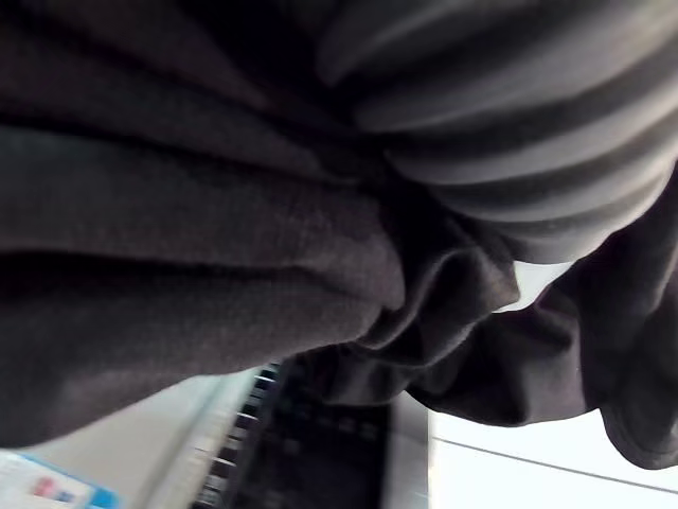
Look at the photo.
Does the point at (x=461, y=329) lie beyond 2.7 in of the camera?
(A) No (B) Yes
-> (B)
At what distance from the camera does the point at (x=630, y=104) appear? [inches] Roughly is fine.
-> 2 in.
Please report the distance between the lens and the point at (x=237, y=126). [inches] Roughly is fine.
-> 2 in.
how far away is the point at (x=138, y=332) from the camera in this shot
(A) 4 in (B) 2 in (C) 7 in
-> (B)
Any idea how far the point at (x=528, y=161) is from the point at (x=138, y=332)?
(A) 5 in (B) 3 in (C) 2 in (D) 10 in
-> (B)
